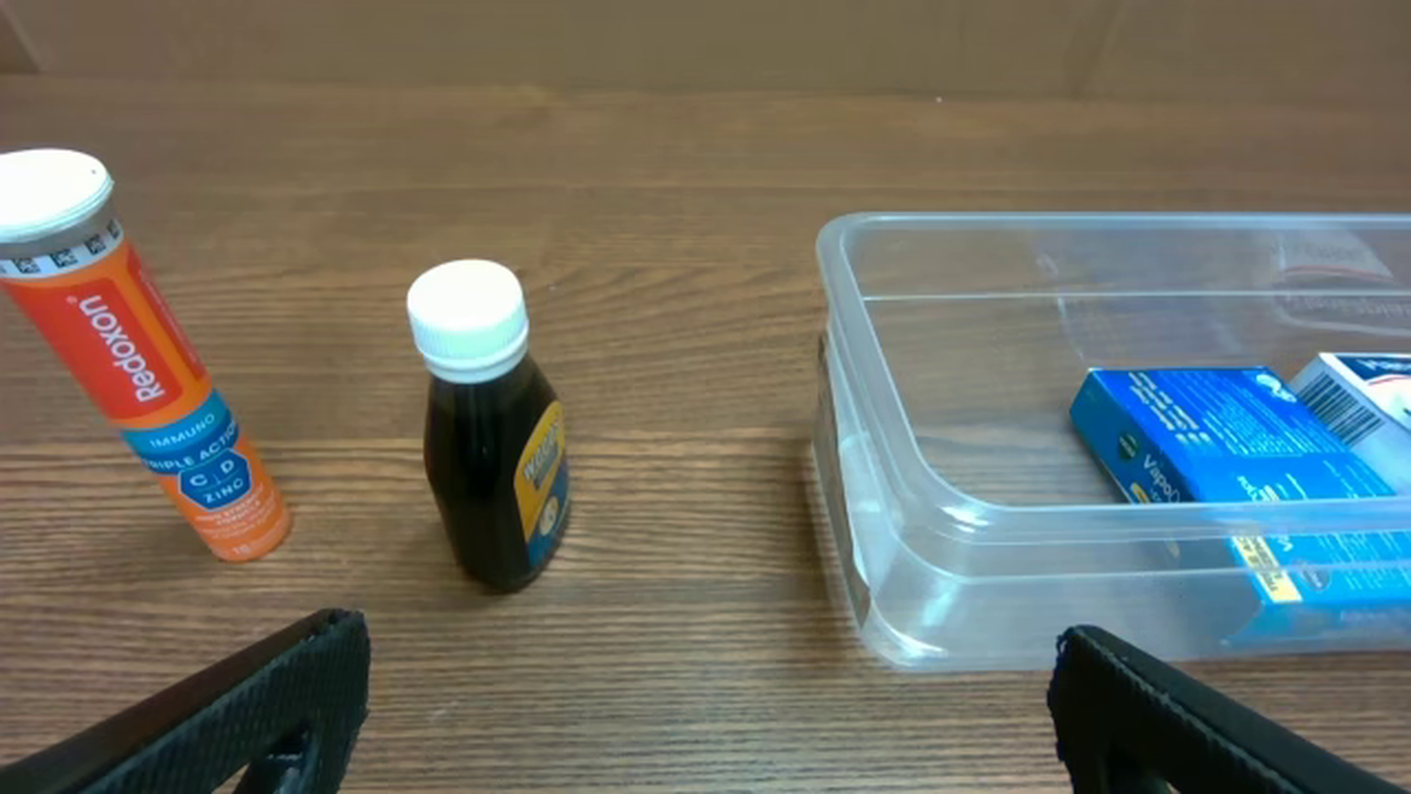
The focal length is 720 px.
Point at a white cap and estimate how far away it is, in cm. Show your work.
Location: (464, 296)
Edge pixels: (412, 332), (522, 310)
Size in the image = sqrt((522 - 412)^2 + (332 - 310)^2) = 112 px
Physical size: about 2.8 cm
Distance = focal length * physical size / size in the image = 720 * 2.8 / 112 = 18.0 cm
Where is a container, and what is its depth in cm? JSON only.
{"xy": [986, 537], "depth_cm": 16.5}
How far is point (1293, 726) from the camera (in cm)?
22.9
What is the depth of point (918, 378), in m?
0.300
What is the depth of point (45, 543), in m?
0.252
